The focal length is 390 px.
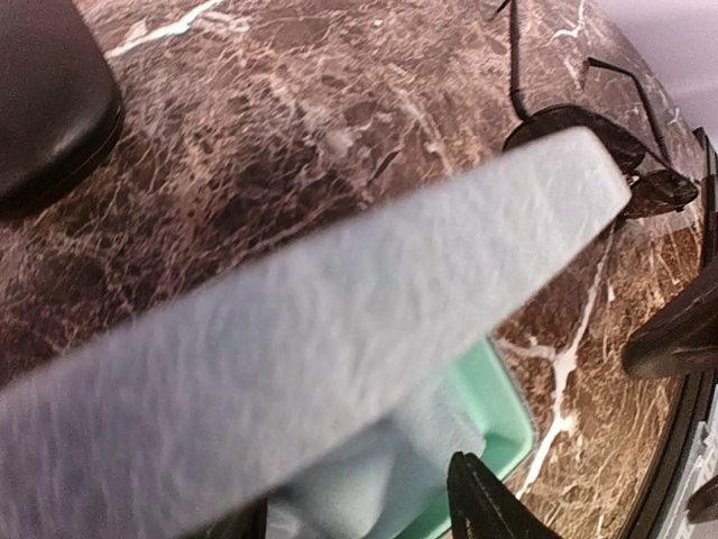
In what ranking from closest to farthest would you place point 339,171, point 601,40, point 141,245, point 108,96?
point 108,96 → point 141,245 → point 339,171 → point 601,40

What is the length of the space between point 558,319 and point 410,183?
0.089m

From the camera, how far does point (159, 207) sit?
0.108m

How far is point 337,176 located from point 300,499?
4.06 inches

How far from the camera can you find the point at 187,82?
0.120m

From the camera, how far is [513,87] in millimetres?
130

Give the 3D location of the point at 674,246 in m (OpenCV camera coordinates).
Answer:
(0.244, -0.018, 0.217)

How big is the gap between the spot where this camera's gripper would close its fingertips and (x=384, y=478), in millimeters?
15

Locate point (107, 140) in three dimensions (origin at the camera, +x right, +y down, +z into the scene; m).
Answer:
(-0.068, -0.036, 0.089)

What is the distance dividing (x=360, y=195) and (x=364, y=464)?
8.7 centimetres

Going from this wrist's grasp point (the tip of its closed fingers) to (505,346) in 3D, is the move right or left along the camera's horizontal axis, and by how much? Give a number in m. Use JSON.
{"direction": "right", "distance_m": 0.058}

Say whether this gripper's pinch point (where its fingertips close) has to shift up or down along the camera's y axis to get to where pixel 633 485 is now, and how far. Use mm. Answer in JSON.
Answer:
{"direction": "down", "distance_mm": 66}

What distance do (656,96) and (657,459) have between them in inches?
13.95

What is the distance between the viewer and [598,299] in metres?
0.166

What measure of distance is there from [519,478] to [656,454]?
0.421 ft

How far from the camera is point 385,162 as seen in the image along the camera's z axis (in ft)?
0.456

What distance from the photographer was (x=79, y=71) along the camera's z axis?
7.9cm

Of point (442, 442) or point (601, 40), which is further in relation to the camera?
point (601, 40)

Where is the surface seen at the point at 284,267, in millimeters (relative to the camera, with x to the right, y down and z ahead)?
(-5, 0, 31)

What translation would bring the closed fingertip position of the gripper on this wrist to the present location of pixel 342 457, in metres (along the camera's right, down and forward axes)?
(-0.004, -0.001, 0.009)

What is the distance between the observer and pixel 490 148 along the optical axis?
0.529 ft

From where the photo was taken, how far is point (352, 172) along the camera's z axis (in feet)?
0.438

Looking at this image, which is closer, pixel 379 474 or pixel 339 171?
pixel 379 474

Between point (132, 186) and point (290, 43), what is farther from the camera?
point (290, 43)

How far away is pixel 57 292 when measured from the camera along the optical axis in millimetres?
91

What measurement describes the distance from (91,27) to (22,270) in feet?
0.333

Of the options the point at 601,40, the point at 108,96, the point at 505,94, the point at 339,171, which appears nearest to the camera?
the point at 108,96
